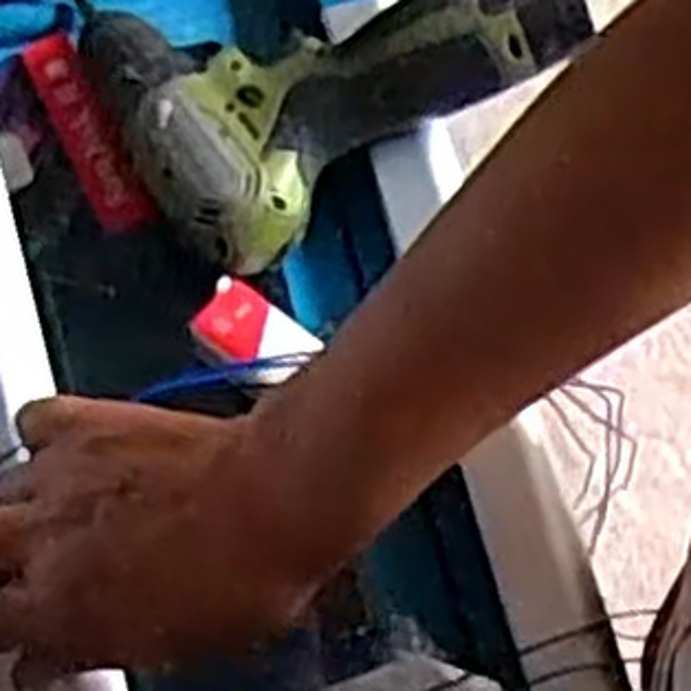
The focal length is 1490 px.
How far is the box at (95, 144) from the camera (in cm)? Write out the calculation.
Opposite edges: (38, 39), (131, 229)
Real size ≈ 9.3 cm
Size in the image = sqrt((131 - 38)^2 + (229 - 39)^2) = 212 px
Distance from the camera = focal length * real size / size in the image = 1490 * 9.3 / 212 = 65.4 cm
